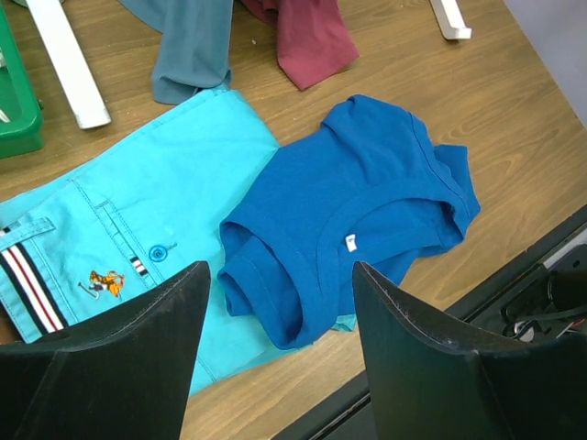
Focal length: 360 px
Question: Which of the point at (216, 65) and the point at (70, 274) is at the greater distance from the camera?
A. the point at (70, 274)
B. the point at (216, 65)
Answer: B.

Question: Which of the point at (227, 94) and the point at (148, 297) is at the greater distance from the camera?
A. the point at (227, 94)
B. the point at (148, 297)
Answer: A.

Question: Which of the point at (338, 63) and the point at (437, 420) is at the greater distance from the camera?
A. the point at (437, 420)
B. the point at (338, 63)
Answer: B.

Question: I want to know how far the point at (437, 420) is from the point at (70, 274).
A. 27 inches
B. 13 inches
Answer: B.

Question: How distant is the point at (406, 81) from the point at (148, 297)?
A. 20 inches
B. 73 inches
C. 38 inches
D. 138 inches
Answer: A.

Question: How far does the point at (406, 81) lie from the point of view of this shot?
A. 12 inches
B. 34 inches
C. 20 inches
Answer: C.

Question: dist the point at (216, 65) to the point at (338, 63)?
A. 14 inches
B. 7 inches
C. 26 inches
D. 51 inches
Answer: B.

